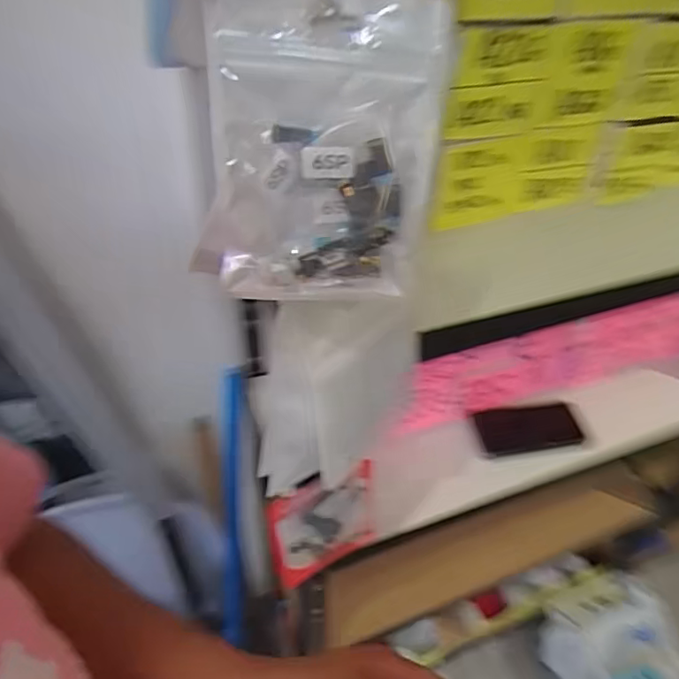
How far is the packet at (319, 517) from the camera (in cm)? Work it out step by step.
Edge pixels: (370, 460), (282, 587)
Physical size ≈ 15.4 cm
Apparent size = √((370 - 282)² + (587 - 460)²) = 155 px
Focal length ≈ 550 px
Distance from the camera = focal length × physical size / apparent size = 550 × 15.4 / 155 = 54.6 cm
